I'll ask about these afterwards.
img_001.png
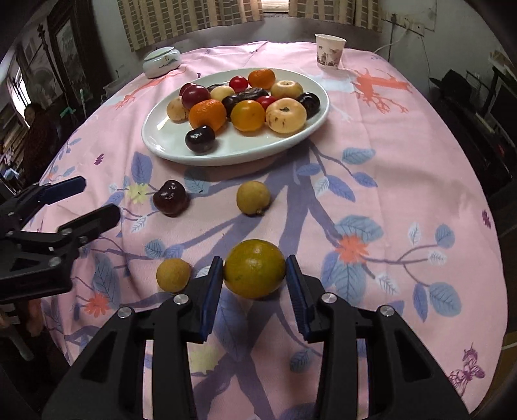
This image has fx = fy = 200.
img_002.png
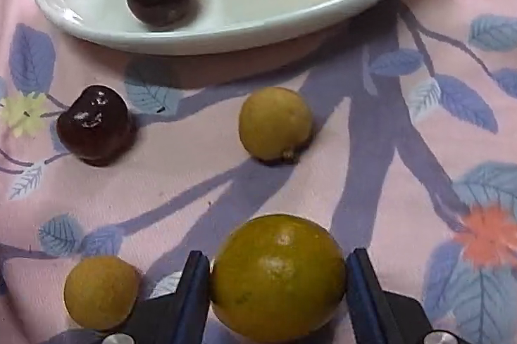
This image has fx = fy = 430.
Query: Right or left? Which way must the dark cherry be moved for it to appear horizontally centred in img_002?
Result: right
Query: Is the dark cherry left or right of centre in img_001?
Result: left
